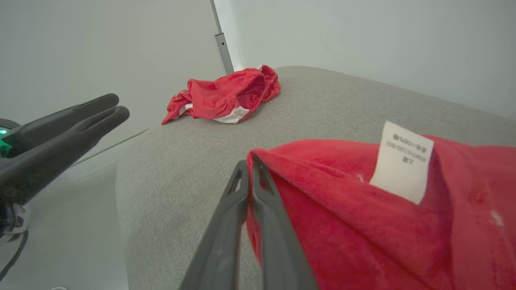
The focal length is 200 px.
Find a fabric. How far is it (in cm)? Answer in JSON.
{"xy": [167, 196], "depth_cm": 26.6}
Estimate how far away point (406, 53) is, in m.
0.438
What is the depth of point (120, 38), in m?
0.782
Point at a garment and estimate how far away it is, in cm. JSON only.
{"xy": [223, 100], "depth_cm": 32.7}
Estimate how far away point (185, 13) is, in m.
0.856
